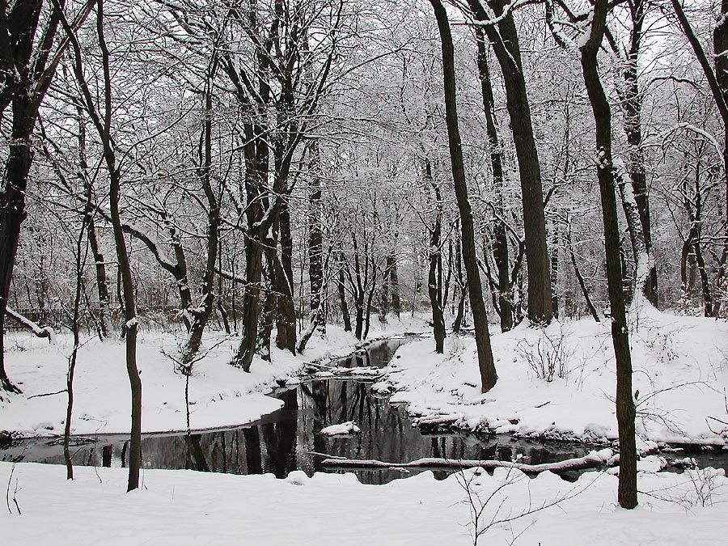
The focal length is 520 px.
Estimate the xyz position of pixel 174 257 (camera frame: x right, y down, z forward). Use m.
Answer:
(-9.21, -0.75, 25.41)

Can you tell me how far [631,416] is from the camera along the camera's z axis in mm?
4070

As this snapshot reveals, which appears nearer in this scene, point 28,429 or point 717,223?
point 28,429

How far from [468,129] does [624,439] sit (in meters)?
14.9

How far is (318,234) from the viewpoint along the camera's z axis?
24297 mm

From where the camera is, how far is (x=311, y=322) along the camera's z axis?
75.8 ft

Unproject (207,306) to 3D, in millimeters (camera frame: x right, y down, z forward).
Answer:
(-4246, 922, 14188)

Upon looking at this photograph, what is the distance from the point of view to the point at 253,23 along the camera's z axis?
13.7 metres

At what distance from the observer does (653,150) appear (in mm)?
17750

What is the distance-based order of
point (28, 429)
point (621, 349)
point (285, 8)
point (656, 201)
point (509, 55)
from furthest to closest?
point (656, 201), point (285, 8), point (509, 55), point (28, 429), point (621, 349)

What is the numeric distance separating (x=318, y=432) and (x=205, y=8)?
9.66m

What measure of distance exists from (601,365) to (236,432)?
24.0 ft

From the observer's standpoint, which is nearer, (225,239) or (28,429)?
(28,429)

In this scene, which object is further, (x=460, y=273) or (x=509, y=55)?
(x=460, y=273)

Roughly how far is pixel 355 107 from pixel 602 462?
40.8 ft

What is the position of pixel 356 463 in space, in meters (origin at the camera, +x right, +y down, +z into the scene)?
(-0.11, 2.85, 7.81)

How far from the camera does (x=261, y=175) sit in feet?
53.4

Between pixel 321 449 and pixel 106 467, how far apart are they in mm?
3435

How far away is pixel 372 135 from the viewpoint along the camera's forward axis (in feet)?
45.8

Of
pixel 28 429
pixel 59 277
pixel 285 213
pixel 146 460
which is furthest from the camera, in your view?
pixel 59 277

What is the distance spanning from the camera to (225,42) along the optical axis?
12.4 meters

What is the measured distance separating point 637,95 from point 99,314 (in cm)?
1741

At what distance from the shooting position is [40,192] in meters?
12.4
